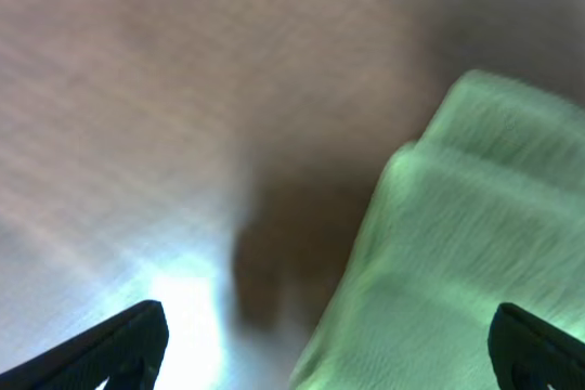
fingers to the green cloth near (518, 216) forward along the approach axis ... 4.8 cm.
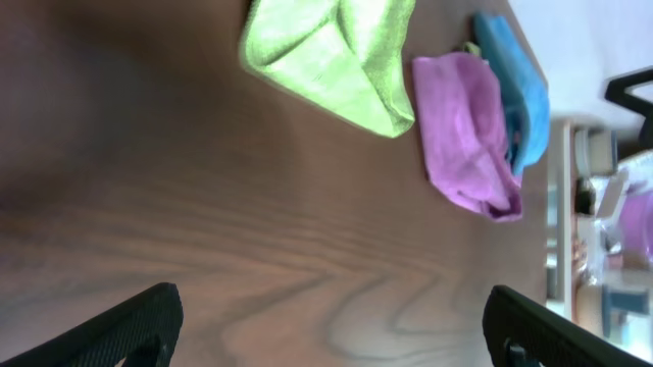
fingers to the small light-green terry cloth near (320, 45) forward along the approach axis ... 18.3 cm.
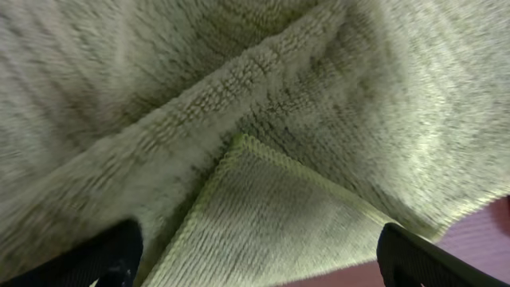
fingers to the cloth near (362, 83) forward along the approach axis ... 4.1 cm.
